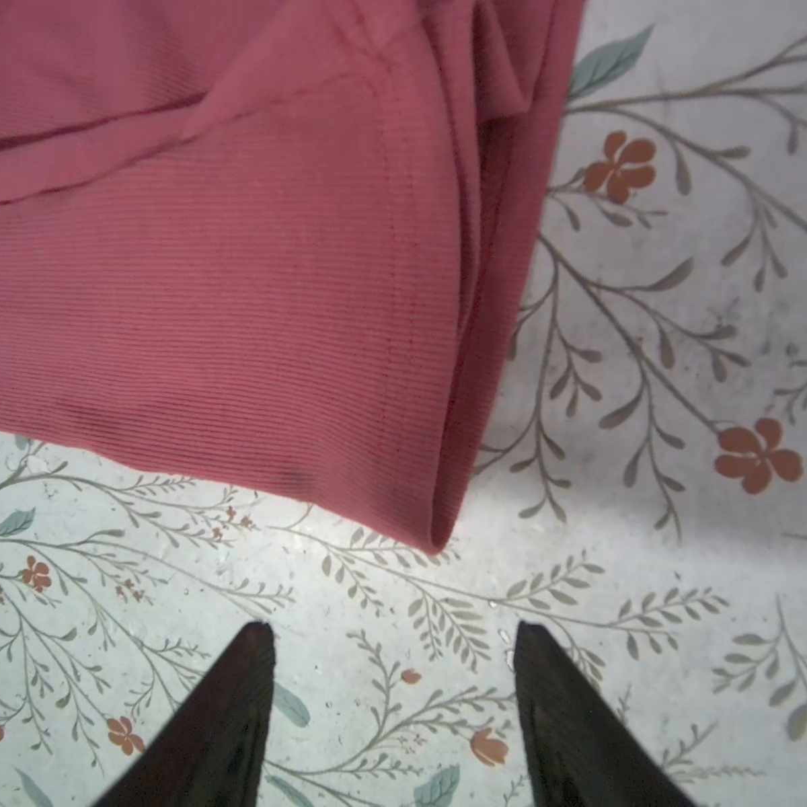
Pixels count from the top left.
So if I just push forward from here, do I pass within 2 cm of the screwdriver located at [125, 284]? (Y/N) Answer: I don't see a screwdriver.
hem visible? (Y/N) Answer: Y
